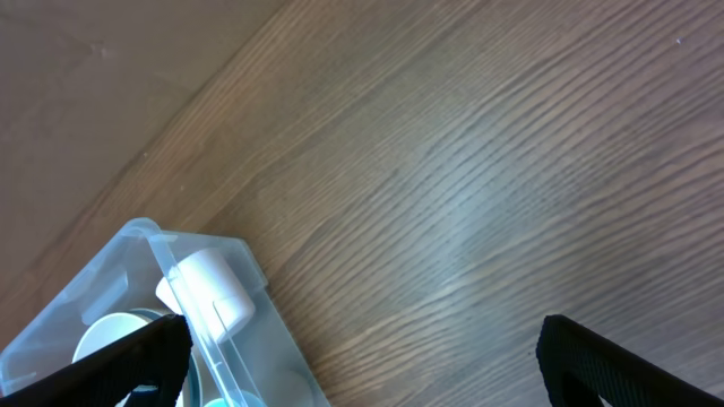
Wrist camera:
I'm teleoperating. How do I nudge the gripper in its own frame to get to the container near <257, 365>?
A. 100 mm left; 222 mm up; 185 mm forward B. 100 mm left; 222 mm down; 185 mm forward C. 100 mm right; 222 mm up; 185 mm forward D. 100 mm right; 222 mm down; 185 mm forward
B.
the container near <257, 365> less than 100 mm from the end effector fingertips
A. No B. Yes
A.
